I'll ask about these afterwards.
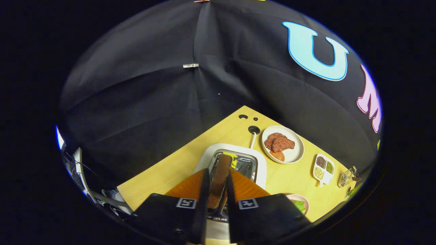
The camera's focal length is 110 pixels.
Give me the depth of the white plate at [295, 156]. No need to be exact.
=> around 35 centimetres
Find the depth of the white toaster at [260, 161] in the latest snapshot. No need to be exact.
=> around 18 centimetres
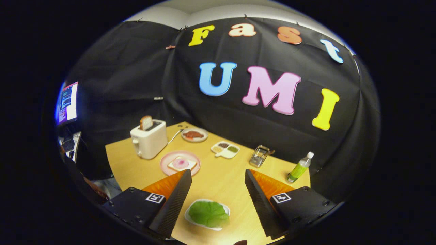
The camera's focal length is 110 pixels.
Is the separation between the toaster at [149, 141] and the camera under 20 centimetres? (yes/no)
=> no
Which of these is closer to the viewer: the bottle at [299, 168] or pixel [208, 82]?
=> the bottle at [299, 168]
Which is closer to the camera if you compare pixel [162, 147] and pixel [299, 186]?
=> pixel [299, 186]
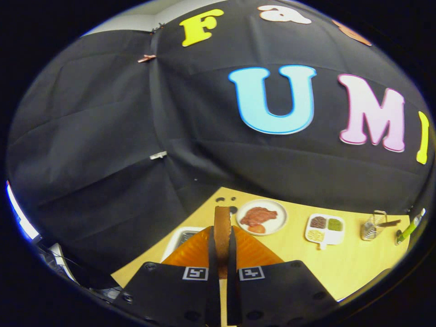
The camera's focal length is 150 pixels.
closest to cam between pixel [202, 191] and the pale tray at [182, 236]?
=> the pale tray at [182, 236]
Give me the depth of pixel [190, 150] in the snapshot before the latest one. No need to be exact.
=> around 63 centimetres
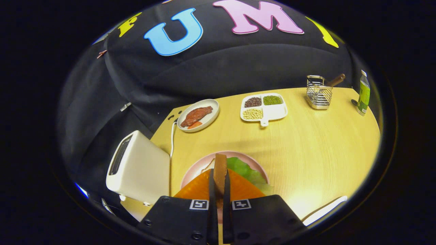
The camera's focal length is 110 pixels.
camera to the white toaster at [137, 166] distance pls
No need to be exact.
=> around 18 centimetres
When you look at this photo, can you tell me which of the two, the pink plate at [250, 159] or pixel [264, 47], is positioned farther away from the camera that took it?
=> pixel [264, 47]
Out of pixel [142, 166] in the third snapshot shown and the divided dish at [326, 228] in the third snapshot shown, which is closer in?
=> the divided dish at [326, 228] in the third snapshot shown
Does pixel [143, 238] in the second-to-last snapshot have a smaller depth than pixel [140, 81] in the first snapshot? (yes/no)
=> no
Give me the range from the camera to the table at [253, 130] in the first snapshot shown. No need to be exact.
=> around 47 centimetres
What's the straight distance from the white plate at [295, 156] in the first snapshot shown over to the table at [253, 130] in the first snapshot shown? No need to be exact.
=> around 22 centimetres
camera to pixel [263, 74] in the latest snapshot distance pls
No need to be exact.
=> around 42 centimetres
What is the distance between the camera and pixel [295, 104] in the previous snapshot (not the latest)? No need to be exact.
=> around 43 centimetres
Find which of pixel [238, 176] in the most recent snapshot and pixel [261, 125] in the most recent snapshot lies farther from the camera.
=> pixel [261, 125] in the most recent snapshot
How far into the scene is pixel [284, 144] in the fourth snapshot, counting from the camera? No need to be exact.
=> around 23 centimetres
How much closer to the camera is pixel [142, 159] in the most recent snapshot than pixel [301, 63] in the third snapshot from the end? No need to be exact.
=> 23 centimetres
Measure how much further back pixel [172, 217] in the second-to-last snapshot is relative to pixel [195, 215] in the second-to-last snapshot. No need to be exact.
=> around 28 centimetres
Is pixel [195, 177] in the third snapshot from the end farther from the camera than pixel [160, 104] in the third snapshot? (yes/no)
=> no
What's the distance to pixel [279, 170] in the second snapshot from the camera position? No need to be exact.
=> around 49 centimetres
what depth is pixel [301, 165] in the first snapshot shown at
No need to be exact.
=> around 33 centimetres
